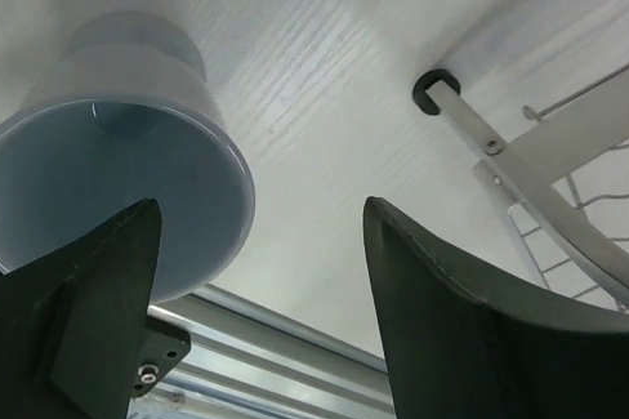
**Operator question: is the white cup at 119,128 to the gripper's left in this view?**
yes

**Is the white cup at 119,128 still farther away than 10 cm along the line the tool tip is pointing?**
no

